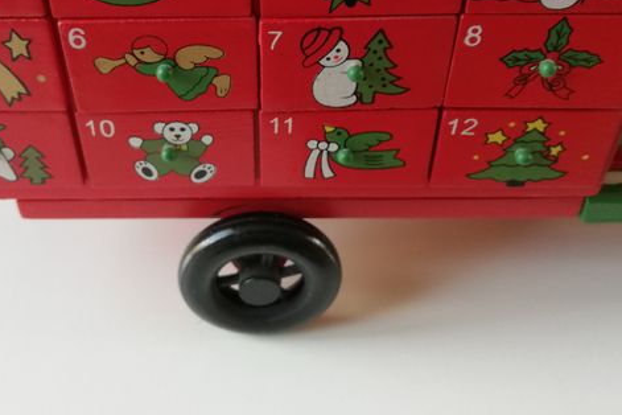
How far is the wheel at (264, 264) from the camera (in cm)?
26.6
